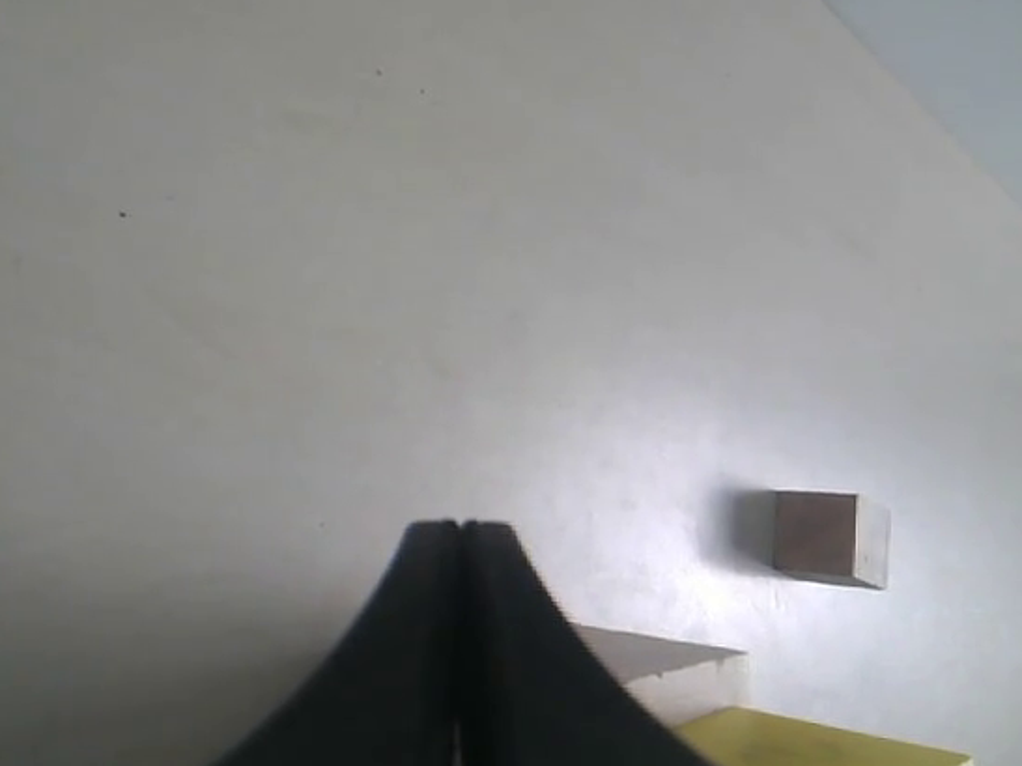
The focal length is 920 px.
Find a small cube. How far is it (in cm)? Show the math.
Position in the image: (832, 535)
Endpoints: (776, 537), (888, 542)
Size in pixels = √((888 − 776)² + (542 − 537)²) = 112 px
Physical size ≈ 5.5 cm
Depth = focal length × physical size / size in pixels = 920 × 5.5 / 112 = 45.2 cm
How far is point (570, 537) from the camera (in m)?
0.339
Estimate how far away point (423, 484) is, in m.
0.287
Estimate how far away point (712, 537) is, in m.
0.413
